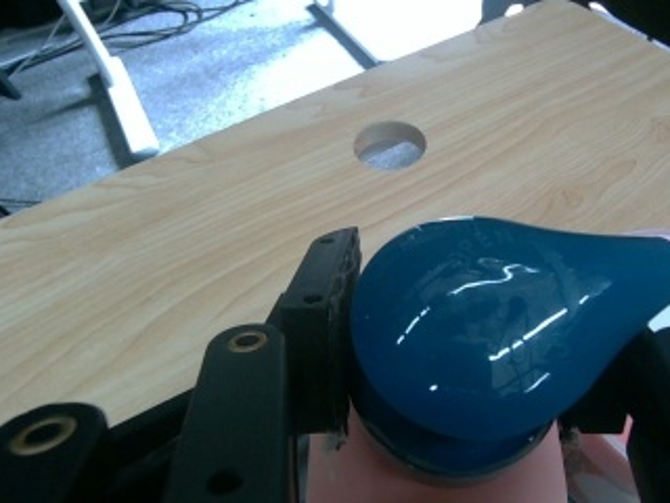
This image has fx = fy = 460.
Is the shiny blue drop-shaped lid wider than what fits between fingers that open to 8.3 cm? nope
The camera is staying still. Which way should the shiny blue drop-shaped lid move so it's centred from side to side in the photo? left
